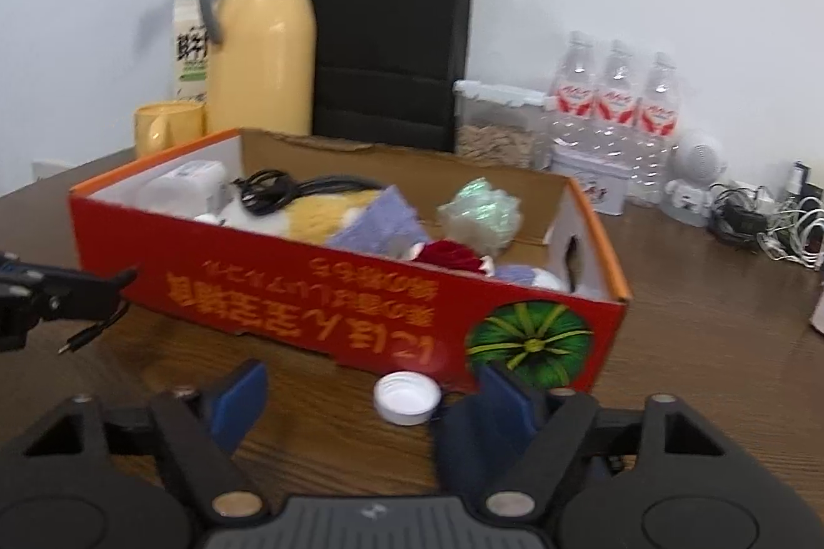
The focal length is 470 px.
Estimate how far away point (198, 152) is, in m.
0.385
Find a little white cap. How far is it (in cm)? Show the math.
Position in the image: (407, 398)
Opposite edges: (374, 398), (440, 398)
Size in pixels = 440 - 374 = 66 px
Actual size: about 3.2 cm
Distance from the camera = focal length * actual size / size in pixels = 470 * 3.2 / 66 = 22.8 cm
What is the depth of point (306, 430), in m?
0.202
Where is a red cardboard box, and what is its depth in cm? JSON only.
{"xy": [376, 313], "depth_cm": 22.0}
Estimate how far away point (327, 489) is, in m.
0.173
